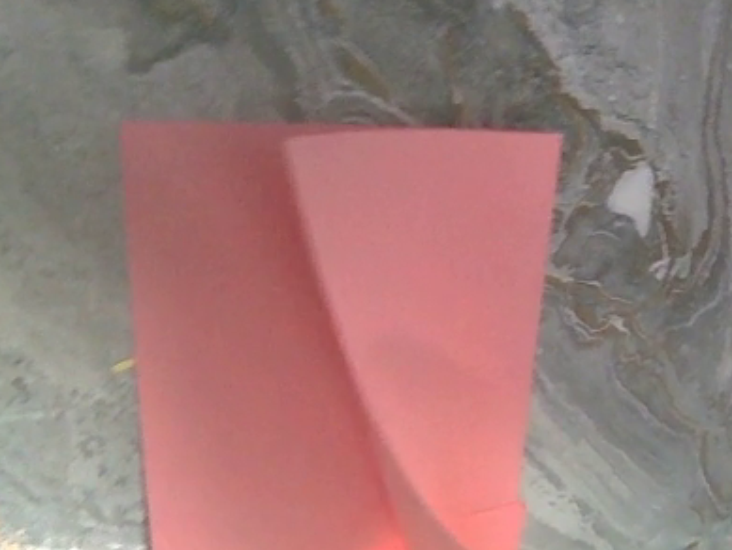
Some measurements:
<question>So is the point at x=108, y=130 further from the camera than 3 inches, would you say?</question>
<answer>Yes</answer>
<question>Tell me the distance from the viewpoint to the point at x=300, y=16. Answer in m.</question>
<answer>About 0.140 metres.</answer>
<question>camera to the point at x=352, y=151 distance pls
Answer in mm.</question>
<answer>That's 150 millimetres.</answer>
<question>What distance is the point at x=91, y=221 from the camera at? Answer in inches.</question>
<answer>Maybe 5.1 inches.</answer>
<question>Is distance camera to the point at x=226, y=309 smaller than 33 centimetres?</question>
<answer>Yes</answer>
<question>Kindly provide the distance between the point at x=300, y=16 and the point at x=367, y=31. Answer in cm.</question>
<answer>Roughly 1.5 centimetres.</answer>
